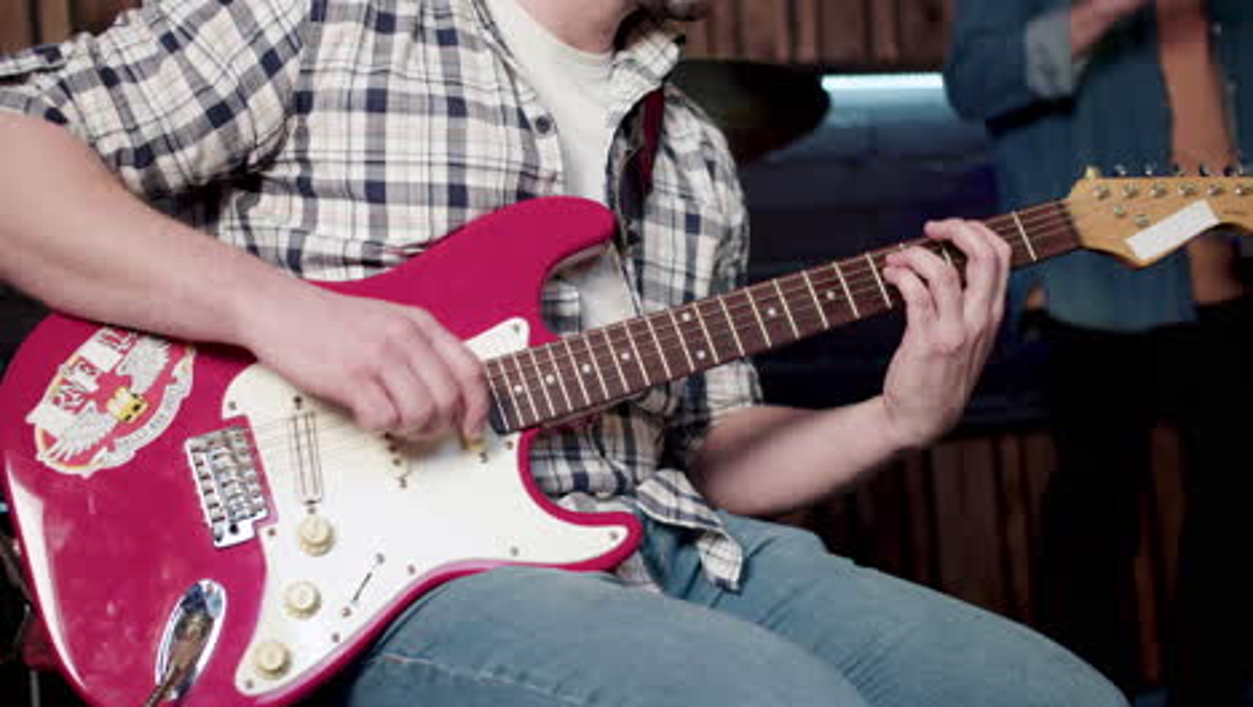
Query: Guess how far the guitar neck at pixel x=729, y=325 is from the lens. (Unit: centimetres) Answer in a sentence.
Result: The range from the camera to the guitar neck at pixel x=729, y=325 is 140.0 cm.
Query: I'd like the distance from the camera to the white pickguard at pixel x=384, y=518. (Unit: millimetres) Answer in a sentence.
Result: The white pickguard at pixel x=384, y=518 sits 1263 mm from the camera.
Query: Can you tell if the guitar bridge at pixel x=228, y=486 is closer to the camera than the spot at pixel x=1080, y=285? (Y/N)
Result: Y.
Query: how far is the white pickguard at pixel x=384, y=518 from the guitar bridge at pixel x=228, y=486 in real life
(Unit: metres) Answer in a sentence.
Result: A straight line from the guitar bridge at pixel x=228, y=486 to the white pickguard at pixel x=384, y=518 would be 0.105 m long.
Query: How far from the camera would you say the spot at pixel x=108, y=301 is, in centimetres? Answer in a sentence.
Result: From the viewpoint of this photo, the spot at pixel x=108, y=301 is 127.1 cm away.
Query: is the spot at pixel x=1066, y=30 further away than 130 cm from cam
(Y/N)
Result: Y.
